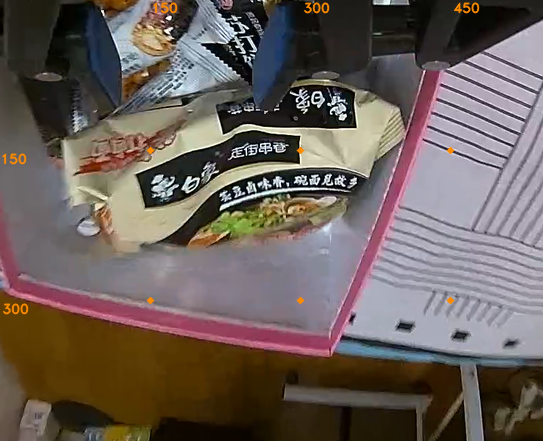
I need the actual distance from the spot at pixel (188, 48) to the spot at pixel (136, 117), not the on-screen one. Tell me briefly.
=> 1.6 inches
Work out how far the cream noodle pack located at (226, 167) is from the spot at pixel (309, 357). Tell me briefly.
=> 40.2 inches or so.
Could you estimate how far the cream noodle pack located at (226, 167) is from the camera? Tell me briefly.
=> Roughly 8.7 inches from the viewpoint.
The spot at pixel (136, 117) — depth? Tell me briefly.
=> Roughly 8.5 inches from the viewpoint.
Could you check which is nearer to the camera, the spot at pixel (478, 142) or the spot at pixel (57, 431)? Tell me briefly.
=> That would be the spot at pixel (478, 142).
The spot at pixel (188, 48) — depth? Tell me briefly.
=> Around 8.8 inches.
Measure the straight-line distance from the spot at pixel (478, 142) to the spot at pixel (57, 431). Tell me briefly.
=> Roughly 68.1 inches in a straight line.
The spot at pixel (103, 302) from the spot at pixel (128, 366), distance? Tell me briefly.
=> About 43.7 inches, straight-line.
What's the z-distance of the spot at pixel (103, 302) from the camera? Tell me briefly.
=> Close to 11.4 inches.
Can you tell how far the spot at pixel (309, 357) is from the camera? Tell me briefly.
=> Around 46.2 inches.
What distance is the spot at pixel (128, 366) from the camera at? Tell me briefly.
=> 51.4 inches.
